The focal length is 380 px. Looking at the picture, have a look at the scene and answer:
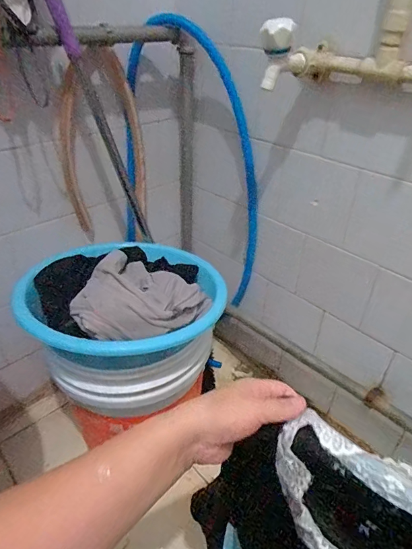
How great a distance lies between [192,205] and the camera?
946 millimetres

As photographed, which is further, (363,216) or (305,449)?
(363,216)

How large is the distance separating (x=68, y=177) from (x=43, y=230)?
0.118m

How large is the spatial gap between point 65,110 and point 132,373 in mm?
476

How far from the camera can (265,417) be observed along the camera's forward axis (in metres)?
0.332

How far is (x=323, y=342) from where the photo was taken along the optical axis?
79.8cm

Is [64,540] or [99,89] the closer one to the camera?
[64,540]

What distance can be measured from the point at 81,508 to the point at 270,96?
2.106 ft

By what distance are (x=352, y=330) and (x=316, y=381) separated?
247 mm

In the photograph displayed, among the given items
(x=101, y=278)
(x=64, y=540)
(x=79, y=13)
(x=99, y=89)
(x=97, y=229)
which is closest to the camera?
(x=64, y=540)

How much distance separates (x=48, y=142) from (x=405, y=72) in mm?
586

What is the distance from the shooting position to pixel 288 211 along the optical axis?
74.2 cm

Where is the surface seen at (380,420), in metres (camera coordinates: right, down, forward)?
(0.384, 0.320, 0.826)

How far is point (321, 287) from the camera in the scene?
0.765 meters

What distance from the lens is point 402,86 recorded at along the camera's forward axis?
0.500m

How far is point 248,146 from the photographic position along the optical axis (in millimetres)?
729

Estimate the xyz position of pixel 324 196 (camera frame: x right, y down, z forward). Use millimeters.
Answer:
(212, -141, 676)

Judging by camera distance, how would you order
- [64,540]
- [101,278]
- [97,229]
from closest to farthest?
[64,540] < [101,278] < [97,229]

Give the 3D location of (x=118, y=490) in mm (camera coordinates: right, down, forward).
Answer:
(-69, 171, 298)

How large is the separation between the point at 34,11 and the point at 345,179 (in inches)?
21.30

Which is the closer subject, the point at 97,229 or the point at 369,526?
the point at 369,526

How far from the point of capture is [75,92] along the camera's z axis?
0.669 m

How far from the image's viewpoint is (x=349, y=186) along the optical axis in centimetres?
63.2
